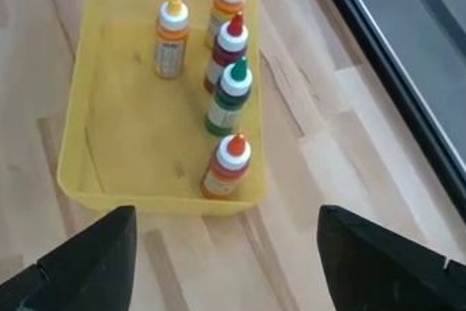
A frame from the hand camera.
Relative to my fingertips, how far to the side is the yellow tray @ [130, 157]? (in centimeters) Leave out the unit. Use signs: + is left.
7.9
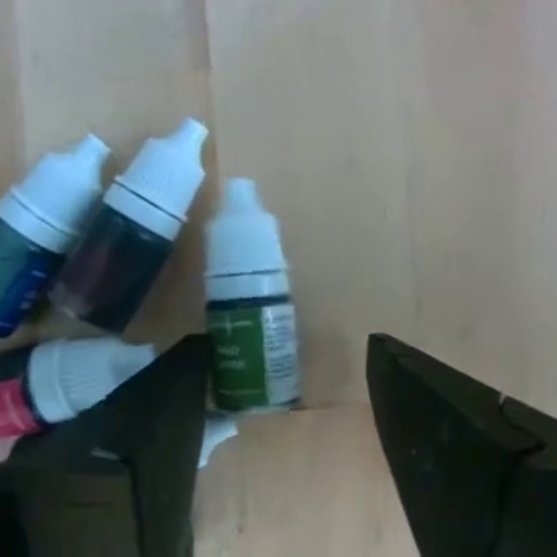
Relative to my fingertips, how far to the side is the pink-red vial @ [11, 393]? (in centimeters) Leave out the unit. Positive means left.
5.9
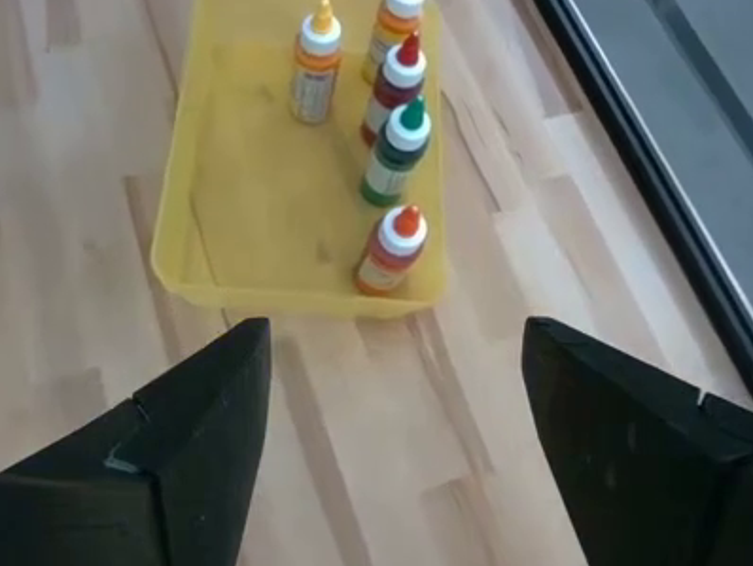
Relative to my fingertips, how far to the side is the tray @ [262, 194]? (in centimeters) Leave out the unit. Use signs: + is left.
8.0
